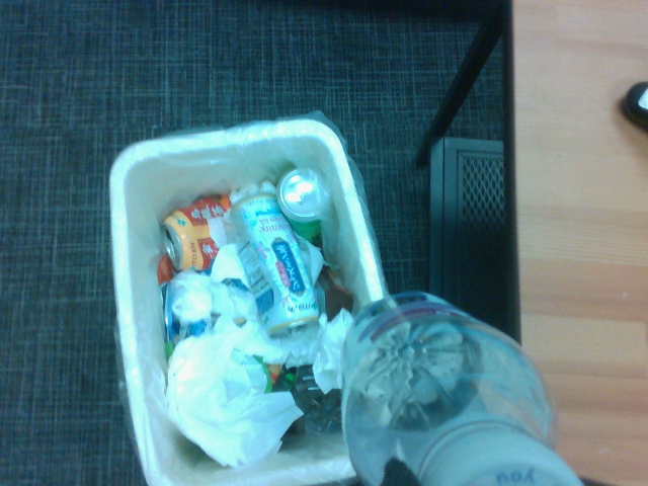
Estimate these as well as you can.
- viewer distance to pixel 273,49 (inches): 47.3
- shallower of pixel 28,197 and pixel 584,73: pixel 584,73
- pixel 233,52 camera range (inches): 47.0
- pixel 22,53 camera distance (inches): 45.9
- pixel 473,224 distance from viewpoint (inches): 44.0
- camera range to pixel 106,143 (inches): 44.6
